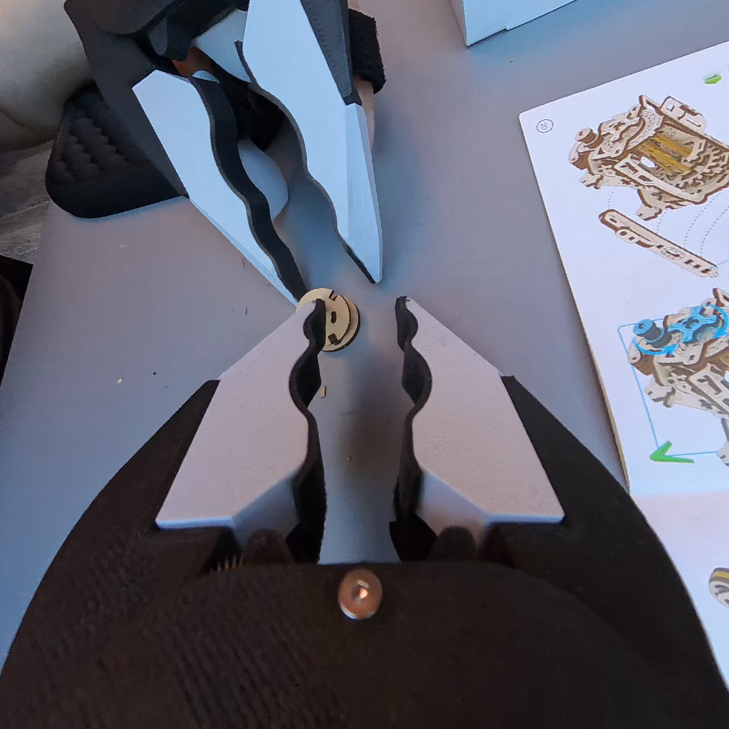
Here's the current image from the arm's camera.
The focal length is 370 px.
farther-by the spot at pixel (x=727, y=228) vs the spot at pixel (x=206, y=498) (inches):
2.0
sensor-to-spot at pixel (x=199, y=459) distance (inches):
3.0
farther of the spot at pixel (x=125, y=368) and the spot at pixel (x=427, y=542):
spot at pixel (x=125, y=368)
